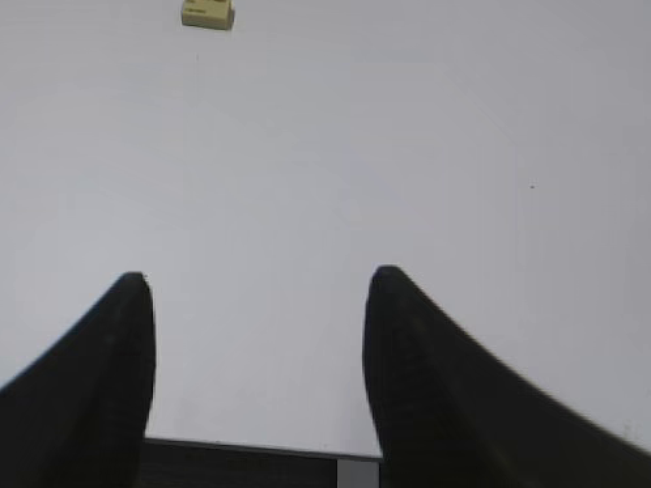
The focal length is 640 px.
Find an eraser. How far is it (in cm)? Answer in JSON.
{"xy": [207, 12], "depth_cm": 43.4}
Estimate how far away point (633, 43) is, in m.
0.438
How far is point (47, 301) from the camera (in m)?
0.338
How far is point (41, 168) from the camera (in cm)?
37.9
